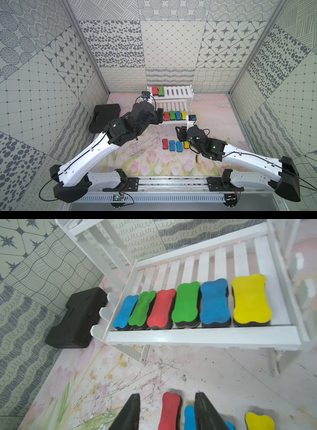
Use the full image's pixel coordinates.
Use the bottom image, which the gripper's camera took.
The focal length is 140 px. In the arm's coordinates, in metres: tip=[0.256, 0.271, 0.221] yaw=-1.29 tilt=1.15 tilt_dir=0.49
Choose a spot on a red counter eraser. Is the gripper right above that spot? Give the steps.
Red counter eraser: pixel (170, 416)
Spot straight below the gripper: (213, 420)
Offset right in the picture ≈ -0.076 m
Offset up in the picture ≈ 0.005 m
Picture right, in the arm's axes = (cos(yaw), sin(yaw)) = (cos(-1.29), sin(-1.29)) = (0.277, -0.961)
Picture up, in the arm's axes = (-sin(yaw), cos(yaw)) = (0.961, 0.277)
Move = offset right * picture right + offset up * picture up = -0.076 * (0.277, -0.961) + 0.005 * (0.961, 0.277) = (-0.016, 0.074) m
New position = tip + move = (0.256, 0.271) + (-0.016, 0.074) = (0.240, 0.345) m
Distance to move = sqrt((-0.016)^2 + 0.074^2) = 0.076 m
Lined up (within 0.02 m)? 0.076 >= 0.02, so no
